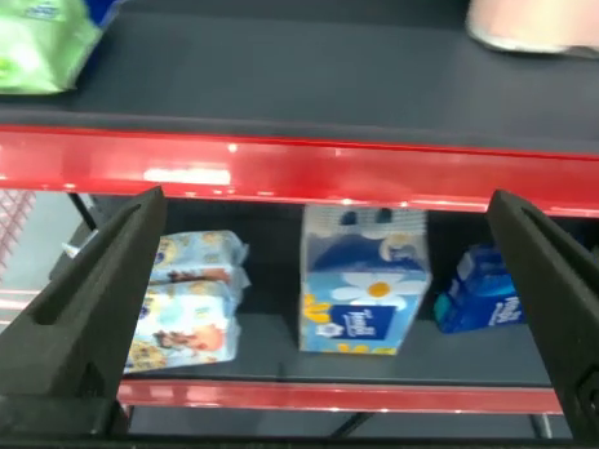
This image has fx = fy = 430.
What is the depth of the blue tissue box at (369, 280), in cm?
47.7
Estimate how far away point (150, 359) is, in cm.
54.9
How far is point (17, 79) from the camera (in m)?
0.25
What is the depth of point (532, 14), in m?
0.30
